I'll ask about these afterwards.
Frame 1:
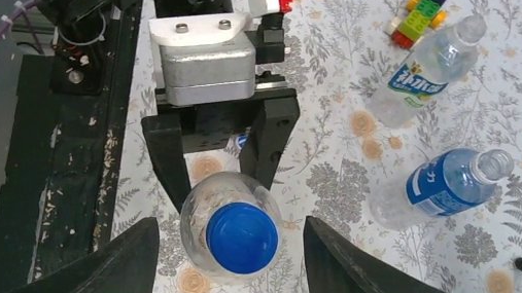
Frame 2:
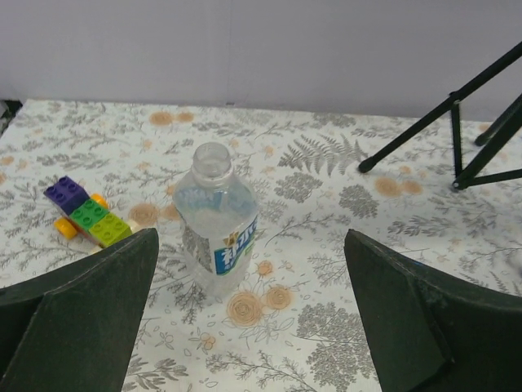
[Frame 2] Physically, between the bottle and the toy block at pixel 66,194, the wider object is the bottle.
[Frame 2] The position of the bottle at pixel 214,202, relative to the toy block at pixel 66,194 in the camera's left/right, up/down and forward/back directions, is 0.178m to the right, 0.008m down and 0.104m back.
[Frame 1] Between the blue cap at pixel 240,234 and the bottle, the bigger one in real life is the bottle.
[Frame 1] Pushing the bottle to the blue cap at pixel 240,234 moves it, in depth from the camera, closer
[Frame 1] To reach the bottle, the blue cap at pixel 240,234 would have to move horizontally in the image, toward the right.
